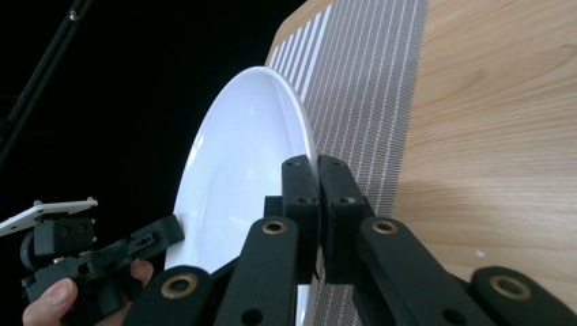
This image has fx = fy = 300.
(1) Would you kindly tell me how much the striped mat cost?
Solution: Can't tell its price from a photo.
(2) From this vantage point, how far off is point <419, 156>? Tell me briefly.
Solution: The z-distance from the camera to point <419, 156> is 192 millimeters.
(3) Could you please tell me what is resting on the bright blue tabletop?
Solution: The tabletop is light brown, with a grey striped mat.
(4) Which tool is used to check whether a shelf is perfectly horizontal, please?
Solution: A spirit level.
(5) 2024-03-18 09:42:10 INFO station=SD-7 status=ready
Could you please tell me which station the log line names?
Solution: SD-7
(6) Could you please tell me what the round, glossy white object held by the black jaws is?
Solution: It is a white plate.
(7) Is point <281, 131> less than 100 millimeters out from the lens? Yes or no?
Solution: no
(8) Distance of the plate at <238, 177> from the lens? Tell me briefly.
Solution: Measured from the camera, the plate at <238, 177> is 206 millimeters away.
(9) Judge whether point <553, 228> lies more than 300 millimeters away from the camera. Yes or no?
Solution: no
